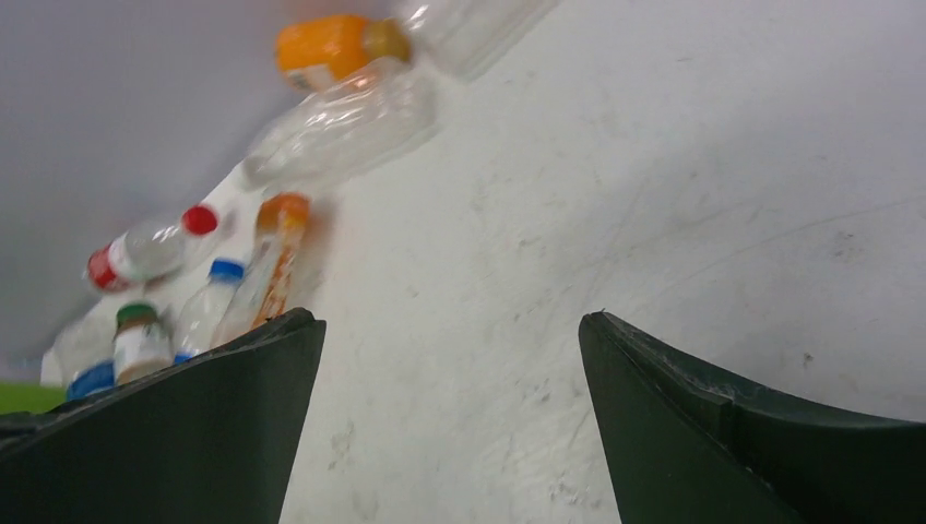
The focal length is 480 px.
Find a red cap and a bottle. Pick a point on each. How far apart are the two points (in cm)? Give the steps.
Red cap: pixel (201, 218), depth ≈ 49.3 cm
Bottle: pixel (145, 253), depth ≈ 52.0 cm
Difference in the image plane ≈ 8.5 cm
Depth difference = 52.0 - 49.3 = 2.7 cm
Total distance = sqrt(difference in the image plane^2 + depth difference^2) = sqrt(8.5^2 + 2.7^2) = 8.9 cm
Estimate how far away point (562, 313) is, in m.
0.285
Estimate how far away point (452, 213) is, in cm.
35.4
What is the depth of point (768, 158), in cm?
24.4
